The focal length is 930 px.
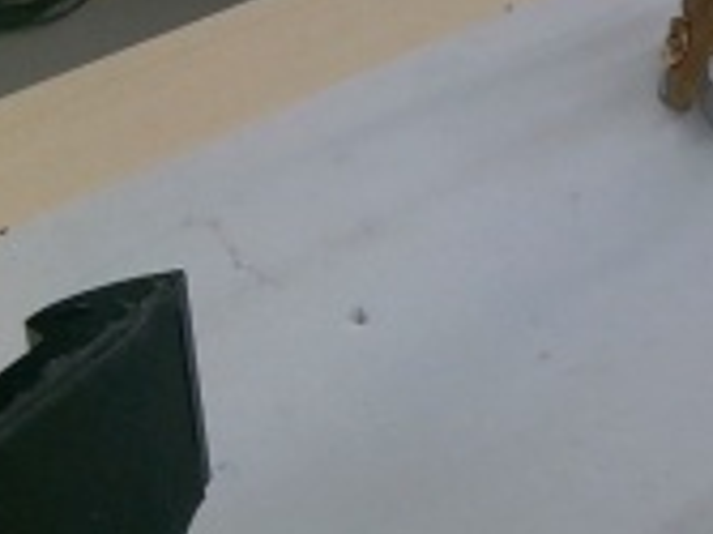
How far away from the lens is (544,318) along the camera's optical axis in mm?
286

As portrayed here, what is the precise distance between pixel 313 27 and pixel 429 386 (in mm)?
183

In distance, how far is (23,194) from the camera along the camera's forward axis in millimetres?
358

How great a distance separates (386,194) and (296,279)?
0.043 metres

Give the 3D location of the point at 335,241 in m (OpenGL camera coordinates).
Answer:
(-0.006, 0.008, -0.313)

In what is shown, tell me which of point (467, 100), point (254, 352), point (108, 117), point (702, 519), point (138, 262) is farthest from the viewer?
point (108, 117)

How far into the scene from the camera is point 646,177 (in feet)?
1.021

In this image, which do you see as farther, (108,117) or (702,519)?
(108,117)

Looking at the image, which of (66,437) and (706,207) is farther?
(706,207)

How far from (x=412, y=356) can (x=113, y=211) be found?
0.116 metres

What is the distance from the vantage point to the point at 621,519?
0.248m

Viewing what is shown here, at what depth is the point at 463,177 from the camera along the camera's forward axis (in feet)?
1.055

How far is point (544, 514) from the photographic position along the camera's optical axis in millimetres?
252

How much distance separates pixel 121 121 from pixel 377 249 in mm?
125

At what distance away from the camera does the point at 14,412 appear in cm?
6.8

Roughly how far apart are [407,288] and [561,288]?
1.93 inches

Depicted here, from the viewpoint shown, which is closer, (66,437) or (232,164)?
(66,437)

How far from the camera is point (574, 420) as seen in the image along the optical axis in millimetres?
266

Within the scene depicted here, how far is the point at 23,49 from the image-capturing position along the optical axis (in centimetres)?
135.4

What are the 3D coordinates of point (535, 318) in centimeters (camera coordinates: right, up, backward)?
(5.6, -1.6, -28.7)

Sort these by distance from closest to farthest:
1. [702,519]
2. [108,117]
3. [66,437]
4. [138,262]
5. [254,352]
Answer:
1. [66,437]
2. [702,519]
3. [254,352]
4. [138,262]
5. [108,117]

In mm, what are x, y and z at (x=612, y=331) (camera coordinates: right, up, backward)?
(80, -20, -280)

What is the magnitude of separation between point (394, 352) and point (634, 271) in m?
0.081
